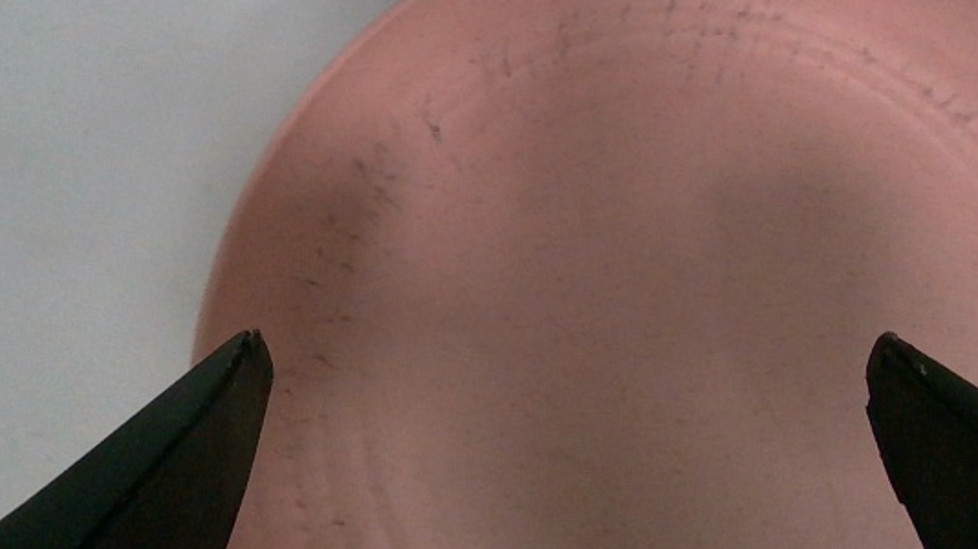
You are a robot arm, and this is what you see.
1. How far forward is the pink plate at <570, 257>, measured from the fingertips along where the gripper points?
Estimated 0.072 metres.
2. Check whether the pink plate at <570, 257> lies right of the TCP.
yep
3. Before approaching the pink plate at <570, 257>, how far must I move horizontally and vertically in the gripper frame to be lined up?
The gripper should go 0.012 metres to the right and 0.038 metres down.
